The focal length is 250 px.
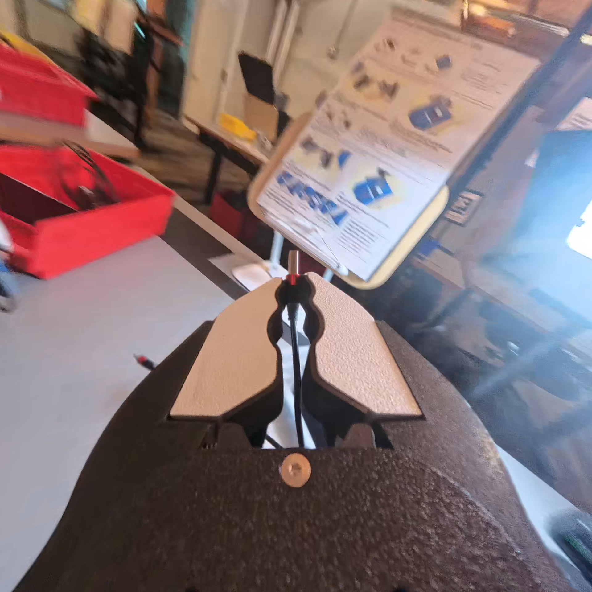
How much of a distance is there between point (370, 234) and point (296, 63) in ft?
17.646

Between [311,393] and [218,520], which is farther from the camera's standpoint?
[311,393]

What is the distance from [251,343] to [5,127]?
899 mm

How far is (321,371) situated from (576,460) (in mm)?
2940

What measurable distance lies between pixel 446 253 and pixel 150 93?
4.132m

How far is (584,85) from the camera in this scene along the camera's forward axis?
2244 millimetres

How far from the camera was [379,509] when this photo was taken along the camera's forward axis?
0.146ft

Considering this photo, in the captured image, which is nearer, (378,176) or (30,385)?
(30,385)

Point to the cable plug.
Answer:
(293, 272)

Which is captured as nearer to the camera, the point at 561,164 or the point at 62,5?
the point at 561,164

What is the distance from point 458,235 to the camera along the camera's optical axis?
2392mm

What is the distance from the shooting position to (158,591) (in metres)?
0.036

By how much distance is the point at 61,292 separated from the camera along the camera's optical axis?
0.368m

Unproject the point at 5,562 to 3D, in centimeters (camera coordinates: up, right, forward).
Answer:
(-19.6, -21.4, 18.3)

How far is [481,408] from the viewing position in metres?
1.822

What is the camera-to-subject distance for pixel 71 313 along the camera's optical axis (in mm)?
349

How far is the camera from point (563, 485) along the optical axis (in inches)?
62.11

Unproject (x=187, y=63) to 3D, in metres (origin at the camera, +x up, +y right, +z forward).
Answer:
(4.358, -2.034, 4.647)
